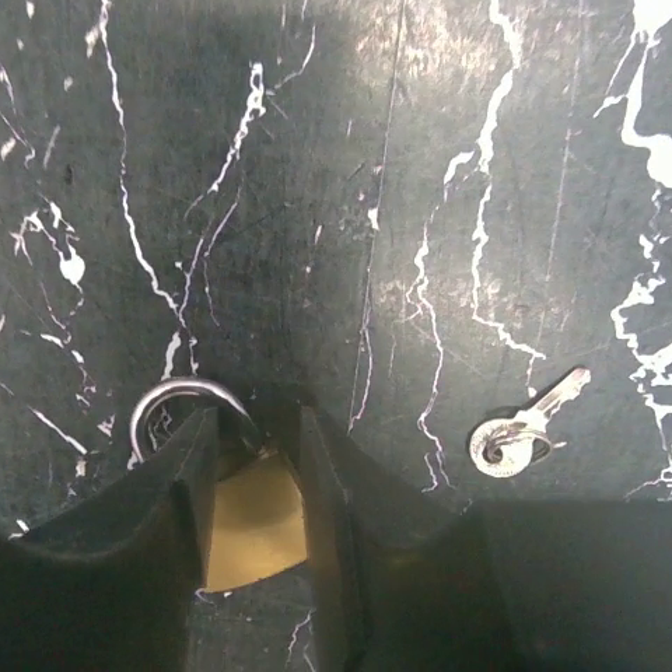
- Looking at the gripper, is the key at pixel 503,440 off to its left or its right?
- right
